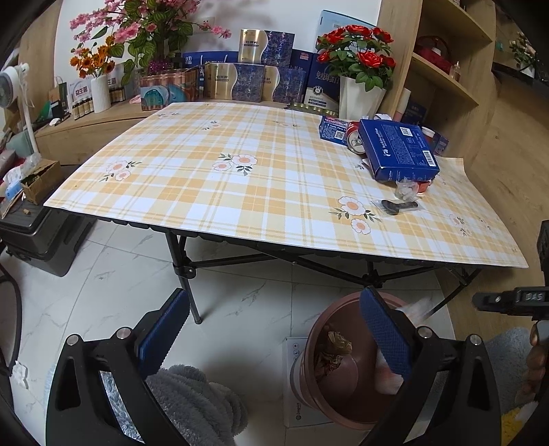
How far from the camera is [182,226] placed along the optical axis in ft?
0.665

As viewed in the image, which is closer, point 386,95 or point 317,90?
point 386,95

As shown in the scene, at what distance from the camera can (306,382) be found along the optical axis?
0.246 m

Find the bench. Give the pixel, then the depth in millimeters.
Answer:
(205, 178), 266 millimeters

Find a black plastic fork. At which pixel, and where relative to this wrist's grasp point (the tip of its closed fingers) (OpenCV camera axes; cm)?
[398,205], offset (19.7, -7.0, 15.9)

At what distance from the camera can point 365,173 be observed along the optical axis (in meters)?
0.356

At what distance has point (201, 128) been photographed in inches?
15.67

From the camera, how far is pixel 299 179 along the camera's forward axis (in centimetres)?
29.8

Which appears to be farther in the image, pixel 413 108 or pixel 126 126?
pixel 413 108

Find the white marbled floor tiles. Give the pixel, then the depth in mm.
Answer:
(240, 302), 663 mm

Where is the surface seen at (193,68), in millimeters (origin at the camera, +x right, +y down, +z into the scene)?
(-301, -600, 585)

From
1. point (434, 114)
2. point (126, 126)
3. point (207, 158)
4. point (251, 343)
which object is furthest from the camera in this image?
point (434, 114)

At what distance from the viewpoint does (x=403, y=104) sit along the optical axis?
584 mm

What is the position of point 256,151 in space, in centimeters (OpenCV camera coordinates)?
(-2.8, -13.0, 34.3)

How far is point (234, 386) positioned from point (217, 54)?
1254 millimetres

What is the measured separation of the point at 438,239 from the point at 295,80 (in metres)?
0.798

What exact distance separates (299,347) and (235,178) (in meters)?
0.494

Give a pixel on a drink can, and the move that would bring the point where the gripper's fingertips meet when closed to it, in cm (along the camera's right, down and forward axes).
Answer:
(355, 138), offset (17.5, -22.5, 26.7)

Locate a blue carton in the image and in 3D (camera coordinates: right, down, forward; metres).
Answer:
(398, 151), at (0.228, -0.140, 0.318)

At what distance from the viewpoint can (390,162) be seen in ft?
1.006

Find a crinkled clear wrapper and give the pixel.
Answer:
(405, 189)

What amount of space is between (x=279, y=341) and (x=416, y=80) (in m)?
1.321

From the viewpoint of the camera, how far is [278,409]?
431mm
